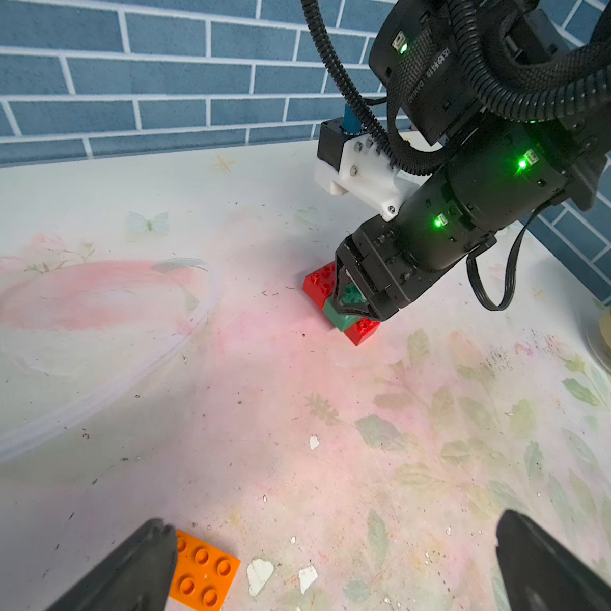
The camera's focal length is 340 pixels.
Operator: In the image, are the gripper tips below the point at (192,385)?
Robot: yes
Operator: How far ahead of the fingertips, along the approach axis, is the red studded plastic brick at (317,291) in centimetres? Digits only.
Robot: 27.0
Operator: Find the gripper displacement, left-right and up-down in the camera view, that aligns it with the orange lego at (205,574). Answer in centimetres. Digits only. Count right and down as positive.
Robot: [-8.3, 14.2]
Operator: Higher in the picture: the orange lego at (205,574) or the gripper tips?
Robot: the gripper tips
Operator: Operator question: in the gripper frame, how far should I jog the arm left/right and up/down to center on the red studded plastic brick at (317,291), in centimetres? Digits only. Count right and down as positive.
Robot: [-1.9, 4.2]
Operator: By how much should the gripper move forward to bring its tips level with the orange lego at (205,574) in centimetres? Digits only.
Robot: 6.6
